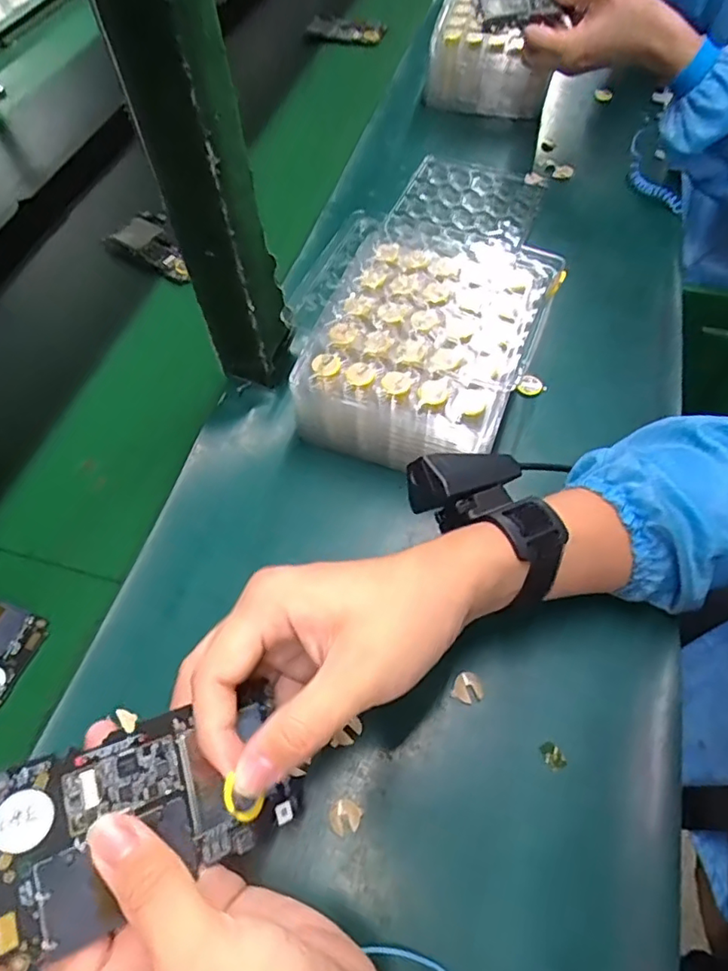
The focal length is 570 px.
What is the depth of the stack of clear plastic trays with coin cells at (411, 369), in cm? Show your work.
Opposite edges: (483, 242), (392, 469)
True span: about 18.7 cm
Apparent span = sqrt((483 - 392)^2 + (469 - 242)^2) = 245 px
Distance = focal length * true span / apparent span = 570 * 18.7 / 245 = 43.5 cm
